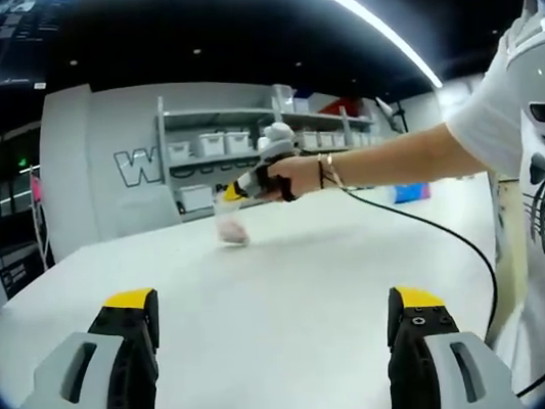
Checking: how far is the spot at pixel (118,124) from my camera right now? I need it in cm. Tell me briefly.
That's 229 centimeters.
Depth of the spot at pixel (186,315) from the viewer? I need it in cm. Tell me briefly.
Depth: 23 centimeters.
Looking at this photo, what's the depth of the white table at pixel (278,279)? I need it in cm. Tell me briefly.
I'd estimate 31 centimeters.
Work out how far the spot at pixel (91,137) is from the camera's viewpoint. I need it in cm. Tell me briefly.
Looks like 205 centimeters.
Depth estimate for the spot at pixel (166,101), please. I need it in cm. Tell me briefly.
Somewhere near 267 centimeters.
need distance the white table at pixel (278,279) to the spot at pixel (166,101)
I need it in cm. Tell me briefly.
Straight line: 329 centimeters.
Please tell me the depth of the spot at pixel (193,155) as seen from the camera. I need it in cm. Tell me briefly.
Maybe 244 centimeters.
